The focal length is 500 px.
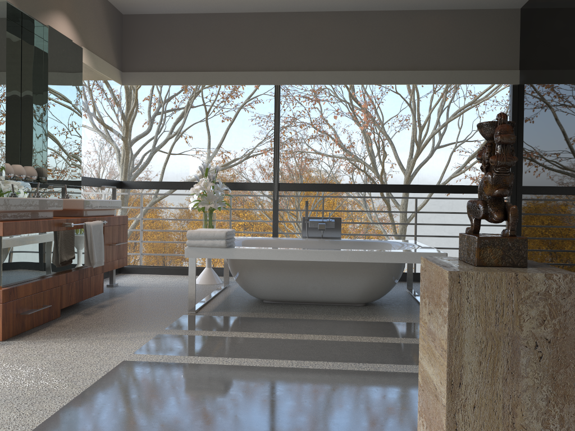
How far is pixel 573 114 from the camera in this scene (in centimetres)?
418

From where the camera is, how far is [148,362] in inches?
102

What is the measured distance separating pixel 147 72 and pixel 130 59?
0.86 feet

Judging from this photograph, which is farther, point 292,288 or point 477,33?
point 477,33

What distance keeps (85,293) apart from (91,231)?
0.52m

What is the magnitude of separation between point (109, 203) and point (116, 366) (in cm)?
227

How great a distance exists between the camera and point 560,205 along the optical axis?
173 inches

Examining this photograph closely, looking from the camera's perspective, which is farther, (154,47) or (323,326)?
(154,47)

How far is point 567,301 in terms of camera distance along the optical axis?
109cm

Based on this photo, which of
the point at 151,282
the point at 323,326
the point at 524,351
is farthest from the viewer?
the point at 151,282

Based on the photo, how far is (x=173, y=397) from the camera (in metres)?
2.15

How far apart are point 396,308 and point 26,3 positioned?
3.83m

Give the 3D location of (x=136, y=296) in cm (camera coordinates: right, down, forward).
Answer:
(-135, 76, 445)

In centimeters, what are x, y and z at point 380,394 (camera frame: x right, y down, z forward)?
(42, 82, 222)

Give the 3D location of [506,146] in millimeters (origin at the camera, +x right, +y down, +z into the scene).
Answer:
(528, -154, 1201)

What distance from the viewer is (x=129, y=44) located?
5734mm

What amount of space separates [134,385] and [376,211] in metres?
7.01

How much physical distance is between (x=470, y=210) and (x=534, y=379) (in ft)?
1.41

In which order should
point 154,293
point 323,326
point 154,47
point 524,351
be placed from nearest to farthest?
1. point 524,351
2. point 323,326
3. point 154,293
4. point 154,47

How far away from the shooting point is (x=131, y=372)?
2444 mm

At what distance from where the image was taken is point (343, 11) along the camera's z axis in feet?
18.2

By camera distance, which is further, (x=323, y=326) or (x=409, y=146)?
(x=409, y=146)

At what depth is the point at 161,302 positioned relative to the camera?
4167 millimetres
